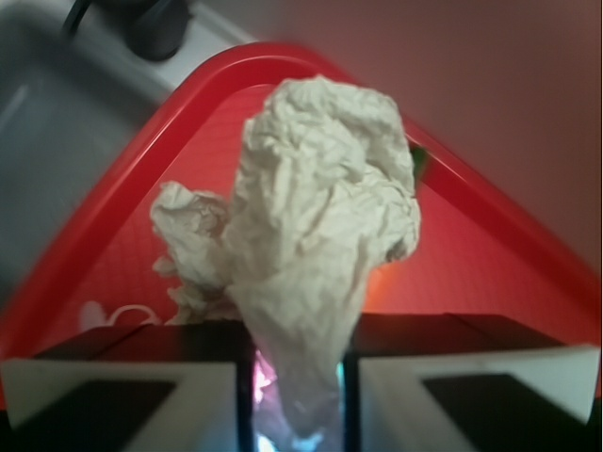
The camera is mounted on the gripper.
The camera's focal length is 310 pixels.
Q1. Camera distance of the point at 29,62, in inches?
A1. 6.7 in

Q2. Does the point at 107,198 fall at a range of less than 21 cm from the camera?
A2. Yes

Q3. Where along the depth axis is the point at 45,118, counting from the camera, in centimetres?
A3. 16.8 cm

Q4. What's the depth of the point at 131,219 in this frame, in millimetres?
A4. 164 mm

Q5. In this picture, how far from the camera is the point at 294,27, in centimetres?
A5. 19.1 cm

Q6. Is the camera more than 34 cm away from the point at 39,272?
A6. No

